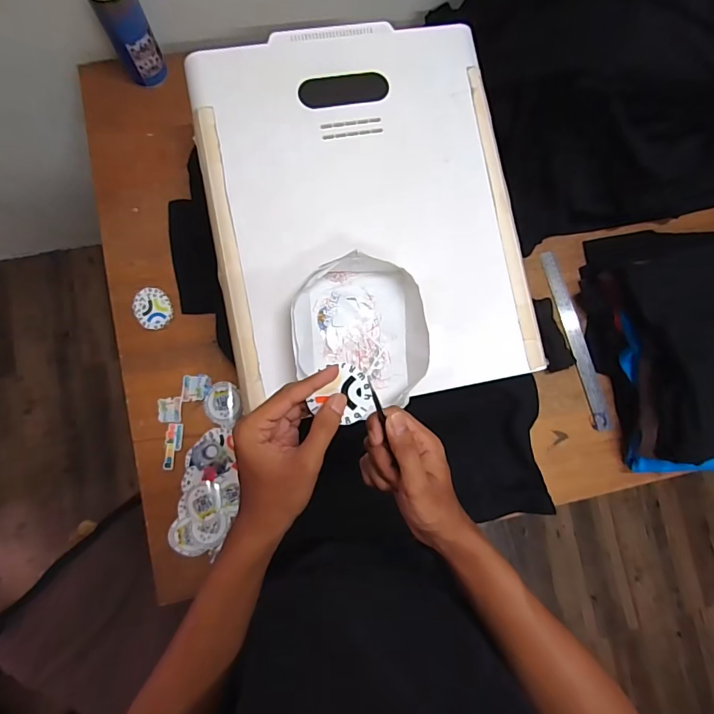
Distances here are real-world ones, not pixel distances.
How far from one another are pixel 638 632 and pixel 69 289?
2.306 metres

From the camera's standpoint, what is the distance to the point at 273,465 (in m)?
0.344

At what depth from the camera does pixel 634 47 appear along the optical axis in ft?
1.736

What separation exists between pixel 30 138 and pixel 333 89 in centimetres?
158.5

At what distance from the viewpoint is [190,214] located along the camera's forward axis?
69.5 cm

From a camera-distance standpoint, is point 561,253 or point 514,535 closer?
point 561,253

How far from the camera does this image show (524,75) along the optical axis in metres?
0.625

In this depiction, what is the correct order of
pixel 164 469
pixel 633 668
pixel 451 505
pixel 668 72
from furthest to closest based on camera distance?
pixel 633 668, pixel 164 469, pixel 668 72, pixel 451 505

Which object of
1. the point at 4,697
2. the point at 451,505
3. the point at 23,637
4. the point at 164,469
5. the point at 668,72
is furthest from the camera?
the point at 4,697

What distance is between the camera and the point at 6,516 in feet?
4.514

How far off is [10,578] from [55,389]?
0.594 metres

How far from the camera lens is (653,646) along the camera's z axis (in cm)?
149.5

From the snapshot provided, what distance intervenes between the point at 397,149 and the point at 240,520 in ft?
1.648

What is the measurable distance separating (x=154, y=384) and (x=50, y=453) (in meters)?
1.069

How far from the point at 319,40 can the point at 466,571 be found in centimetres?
68.1

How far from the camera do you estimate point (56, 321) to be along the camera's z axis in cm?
147.3

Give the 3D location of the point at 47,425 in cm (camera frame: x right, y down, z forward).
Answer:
(-103.6, 23.0, 143.8)

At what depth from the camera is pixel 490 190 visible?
1.928 feet

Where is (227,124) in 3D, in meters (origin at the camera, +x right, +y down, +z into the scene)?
(-0.171, -0.306, 0.566)

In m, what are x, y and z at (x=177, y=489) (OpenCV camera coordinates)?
(-0.277, 0.205, 0.664)

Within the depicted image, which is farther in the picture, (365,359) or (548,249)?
(548,249)

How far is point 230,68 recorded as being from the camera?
1.896 ft
